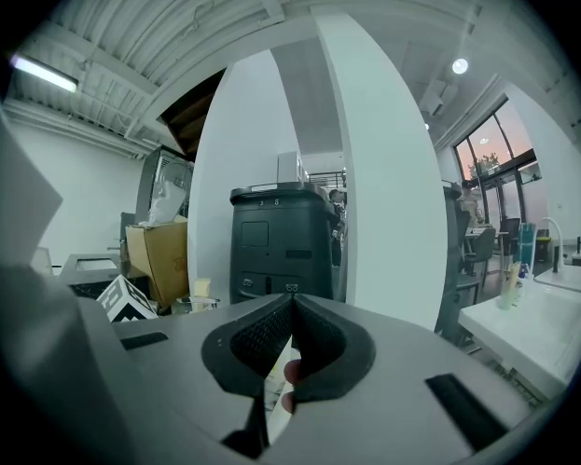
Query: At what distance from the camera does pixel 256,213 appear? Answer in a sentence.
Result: In this image, the depth of pixel 256,213 is roughly 0.678 metres.
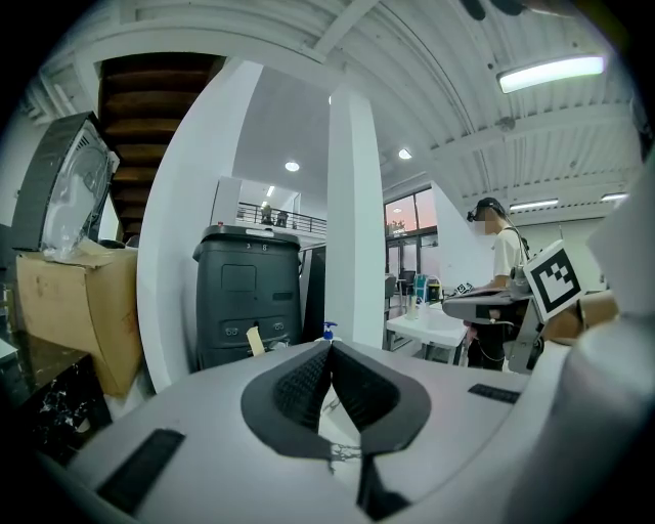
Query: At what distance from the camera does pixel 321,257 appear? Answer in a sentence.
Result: In this image, the depth of pixel 321,257 is roughly 1.068 metres.
